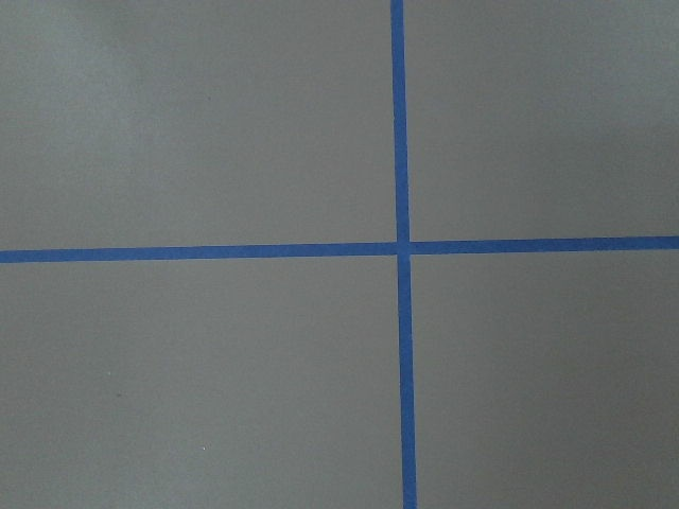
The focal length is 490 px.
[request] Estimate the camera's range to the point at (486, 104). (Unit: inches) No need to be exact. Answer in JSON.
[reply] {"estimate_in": 15}
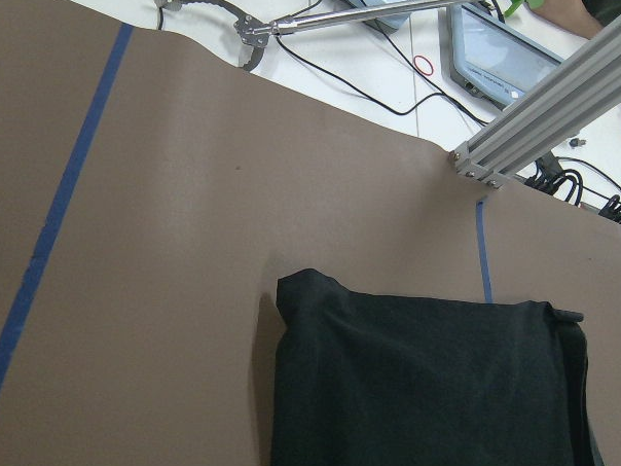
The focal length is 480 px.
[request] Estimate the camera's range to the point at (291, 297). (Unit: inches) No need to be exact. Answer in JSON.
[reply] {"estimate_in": 15}
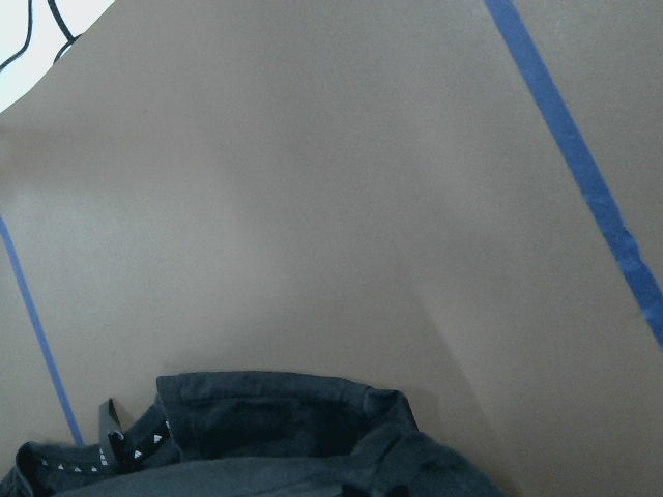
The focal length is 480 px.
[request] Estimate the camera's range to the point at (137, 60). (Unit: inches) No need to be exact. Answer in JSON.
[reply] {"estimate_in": 13}
